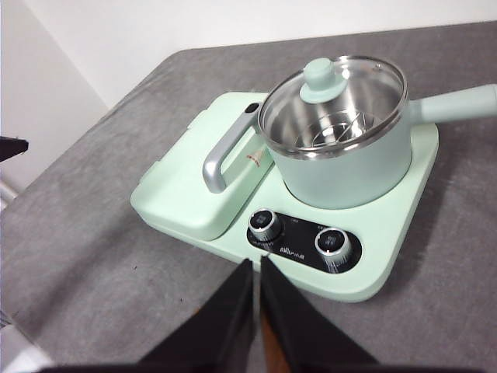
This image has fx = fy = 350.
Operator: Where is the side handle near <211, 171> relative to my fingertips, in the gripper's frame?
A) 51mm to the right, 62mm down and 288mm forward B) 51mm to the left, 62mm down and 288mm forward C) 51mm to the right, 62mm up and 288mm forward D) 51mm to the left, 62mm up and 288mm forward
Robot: B)
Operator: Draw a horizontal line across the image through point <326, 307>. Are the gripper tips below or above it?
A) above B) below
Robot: A)
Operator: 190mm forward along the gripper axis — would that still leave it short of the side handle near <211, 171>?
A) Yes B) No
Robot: A)
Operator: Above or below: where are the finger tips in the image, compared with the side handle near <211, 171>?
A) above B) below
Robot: B)
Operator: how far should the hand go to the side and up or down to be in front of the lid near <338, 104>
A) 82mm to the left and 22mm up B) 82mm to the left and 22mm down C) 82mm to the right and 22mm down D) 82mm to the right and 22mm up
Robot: D)
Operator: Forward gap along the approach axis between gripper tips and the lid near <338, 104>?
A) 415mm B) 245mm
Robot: B)
